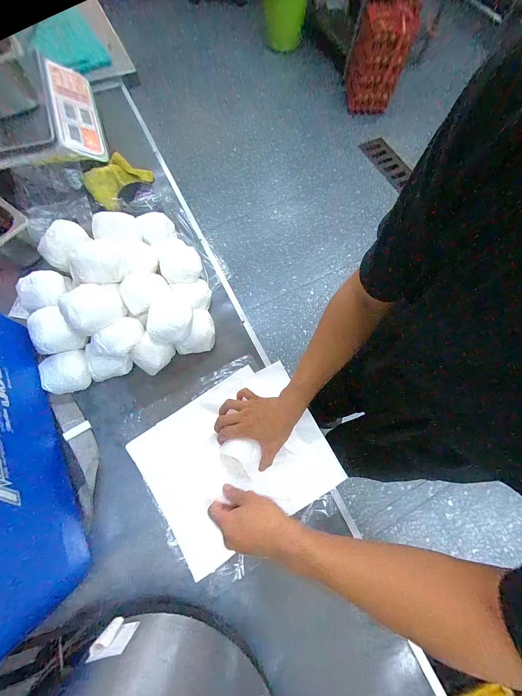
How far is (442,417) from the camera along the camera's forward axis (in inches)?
15.96

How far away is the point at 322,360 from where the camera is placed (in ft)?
1.402

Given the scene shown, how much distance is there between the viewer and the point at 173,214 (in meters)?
0.586

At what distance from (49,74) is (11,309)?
0.526 meters

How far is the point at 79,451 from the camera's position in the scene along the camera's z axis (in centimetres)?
45.4

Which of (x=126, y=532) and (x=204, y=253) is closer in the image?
(x=126, y=532)

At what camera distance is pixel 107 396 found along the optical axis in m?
0.492

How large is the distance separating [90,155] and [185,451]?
0.674m

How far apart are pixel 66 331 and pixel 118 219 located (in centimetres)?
23.8

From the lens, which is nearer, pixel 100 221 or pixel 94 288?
pixel 94 288

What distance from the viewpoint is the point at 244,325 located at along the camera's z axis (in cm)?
56.0

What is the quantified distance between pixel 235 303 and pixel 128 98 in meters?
0.631

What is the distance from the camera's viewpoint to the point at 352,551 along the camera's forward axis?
12.25 inches

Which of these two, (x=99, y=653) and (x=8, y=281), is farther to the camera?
(x=8, y=281)

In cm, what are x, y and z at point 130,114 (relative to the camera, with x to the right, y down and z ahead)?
(-33.3, -59.8, 68.1)

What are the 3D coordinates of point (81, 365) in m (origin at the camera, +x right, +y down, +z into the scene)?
(-0.314, 0.030, 0.465)

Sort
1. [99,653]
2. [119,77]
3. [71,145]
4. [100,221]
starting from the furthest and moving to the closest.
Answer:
[119,77]
[71,145]
[100,221]
[99,653]

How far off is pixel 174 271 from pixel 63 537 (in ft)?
1.558

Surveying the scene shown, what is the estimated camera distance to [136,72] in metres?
0.688

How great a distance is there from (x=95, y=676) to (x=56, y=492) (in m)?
0.238

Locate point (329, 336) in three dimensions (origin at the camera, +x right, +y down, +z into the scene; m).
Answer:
(0.107, -0.017, 0.420)

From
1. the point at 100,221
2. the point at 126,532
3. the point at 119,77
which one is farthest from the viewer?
the point at 119,77

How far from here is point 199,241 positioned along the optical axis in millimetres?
601
